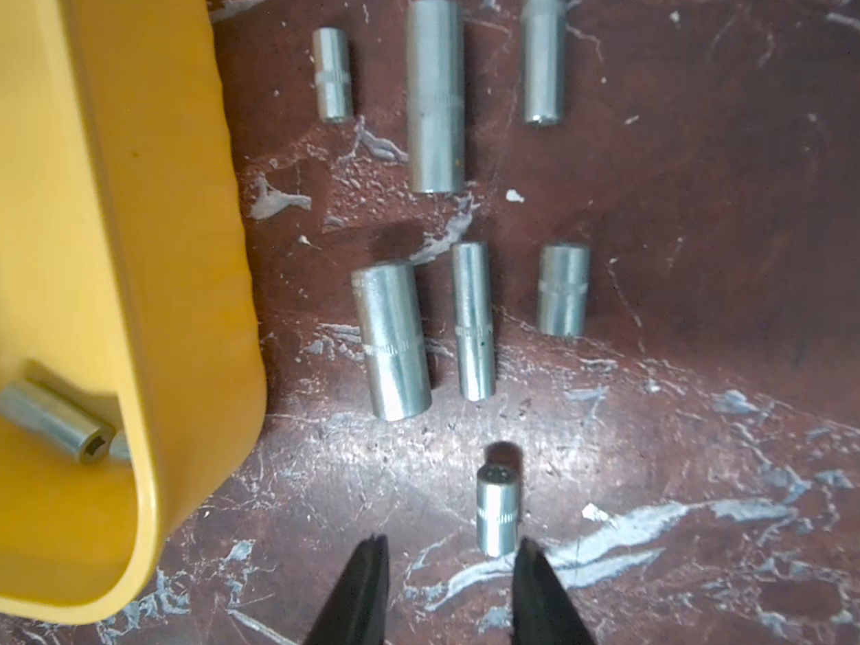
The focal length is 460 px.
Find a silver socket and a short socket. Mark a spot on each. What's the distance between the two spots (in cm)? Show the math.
Silver socket: pixel (384, 284), depth ≈ 14.2 cm
Short socket: pixel (562, 276), depth ≈ 13.2 cm
Difference in the image plane ≈ 5.2 cm
Depth difference = 14.2 − 13.2 = 1.0 cm
Straight-line distance = √(difference in the image plane² + depth difference²) = √(5.2² + 1.0²) = 5.3 cm
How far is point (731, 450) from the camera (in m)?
0.141
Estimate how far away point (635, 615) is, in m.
0.159
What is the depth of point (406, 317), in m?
0.145
